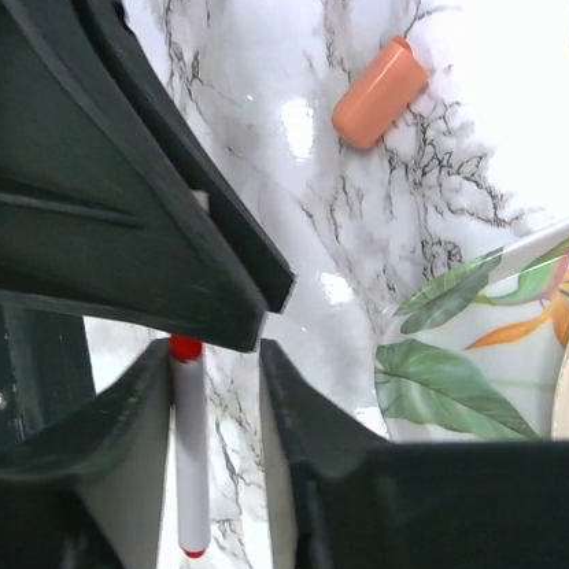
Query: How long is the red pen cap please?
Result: 4.0cm
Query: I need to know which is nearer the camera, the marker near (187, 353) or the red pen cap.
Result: The marker
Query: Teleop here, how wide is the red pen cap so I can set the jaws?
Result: 2.2cm
